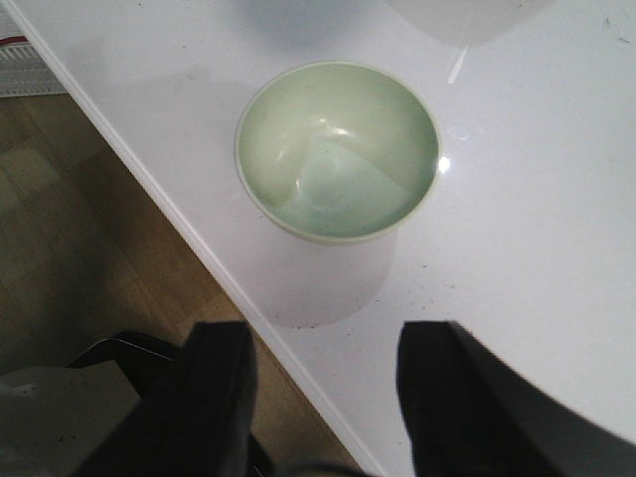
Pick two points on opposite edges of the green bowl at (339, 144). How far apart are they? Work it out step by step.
Real span: about 12.6 cm
Edge pixels: (269, 83), (404, 219)
Apparent span = sqrt((404 - 269)^2 + (219 - 83)^2) = 192 px
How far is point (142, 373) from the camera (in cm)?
100.8
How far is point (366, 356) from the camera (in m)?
0.334
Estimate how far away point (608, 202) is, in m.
0.388
